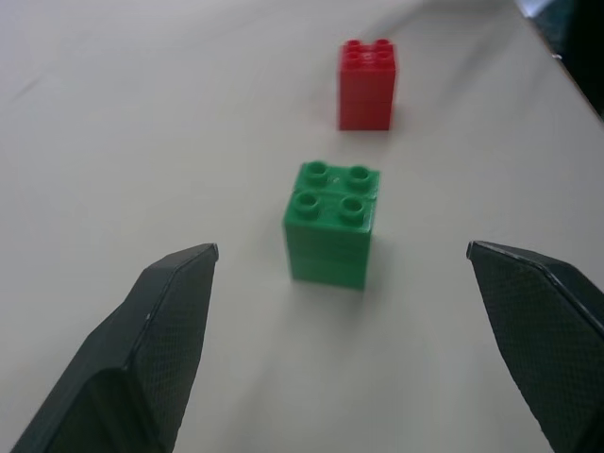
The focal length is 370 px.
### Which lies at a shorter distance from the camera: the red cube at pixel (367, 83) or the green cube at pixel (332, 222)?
I'd say the green cube.

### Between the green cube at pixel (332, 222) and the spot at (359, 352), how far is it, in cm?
Roughly 5 cm in a straight line.

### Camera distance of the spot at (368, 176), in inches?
5 in.

